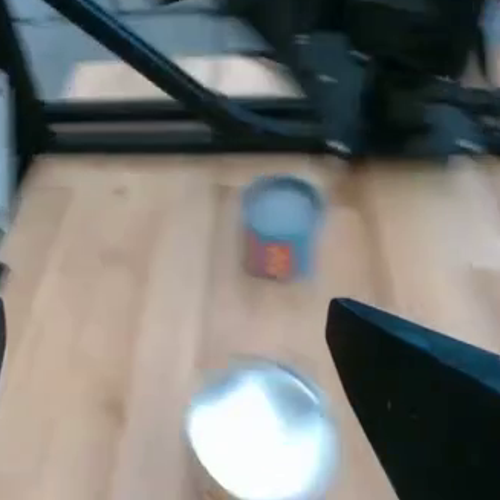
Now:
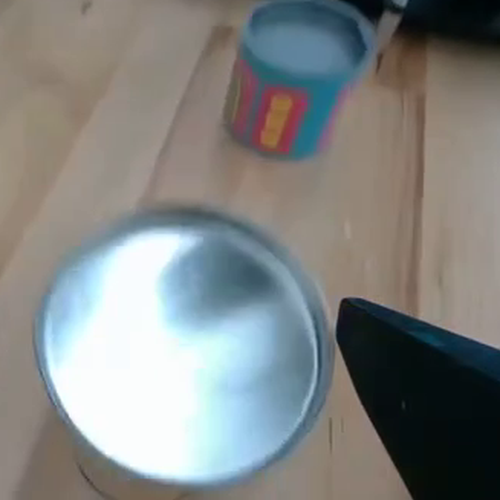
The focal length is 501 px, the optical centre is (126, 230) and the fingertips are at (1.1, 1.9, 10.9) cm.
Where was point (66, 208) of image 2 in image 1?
[154, 349]
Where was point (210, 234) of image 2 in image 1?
[268, 374]
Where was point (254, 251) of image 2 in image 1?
[294, 383]
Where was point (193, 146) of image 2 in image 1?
[224, 286]
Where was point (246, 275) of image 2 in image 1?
[296, 401]
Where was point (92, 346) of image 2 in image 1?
[224, 443]
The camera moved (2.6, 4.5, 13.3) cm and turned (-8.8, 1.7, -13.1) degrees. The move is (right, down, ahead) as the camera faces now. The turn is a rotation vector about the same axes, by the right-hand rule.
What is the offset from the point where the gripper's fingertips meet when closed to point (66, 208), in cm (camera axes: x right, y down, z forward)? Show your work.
Same point in image 1: (154, 349)
Lens distortion: small
With the camera's turn undone = (154, 349) rotated by (8.8, -1.7, 13.1) degrees = (120, 272)
Shift in y = 272 - 208 = 64 px
Pixels from centre = 272 - 230 = 42 px
Depth = (focal length * move down - pixels from centre * move ahead) / shift = (501 * 4.5 - 42 * 13.3) / 64 = (2254.5 - 558.6) / 64 = 1695.9 / 64 = 26.5 cm
Right of the camera = (x - centre x) * depth / focal length = (66 - 126) * 26.5 / 501 = -3.2 cm
Down from the camera = (y - centre y) * depth / focal length = (208 - 230) * 26.5 / 501 = -1.2 cm
Offset = (right, down, depth) - fingertips = (-3.2, -1.2, 26.5) - (1.1, 1.9, 10.9) = (-4.3, -3.1, 15.6) cm
Between the fingers? no
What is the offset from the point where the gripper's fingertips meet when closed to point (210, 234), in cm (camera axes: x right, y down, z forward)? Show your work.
Same point in image 1: (268, 374)
Lens distortion: small
With the camera's turn undone = (268, 374) rotated by (8.8, -1.7, 13.1) degrees = (221, 319)
Shift in y = 319 - 234 = 85 px
Pixels from centre = 319 - 230 = 89 px
Depth = (focal length * move down - pixels from centre * move ahead) / shift = (501 * 4.5 - 89 * 13.3) / 85 = (2254.5 - 1183.7) / 85 = 1070.8 / 85 = 12.6 cm
Right of the camera = (x - centre x) * depth / focal length = (210 - 126) * 12.6 / 501 = 2.1 cm
Down from the camera = (y - centre y) * depth / focal length = (234 - 230) * 12.6 / 501 = 0.1 cm
Offset = (right, down, depth) - fingertips = (2.1, 0.1, 12.6) - (1.1, 1.9, 10.9) = (1.0, -1.8, 1.7) cm
Between the fingers? no
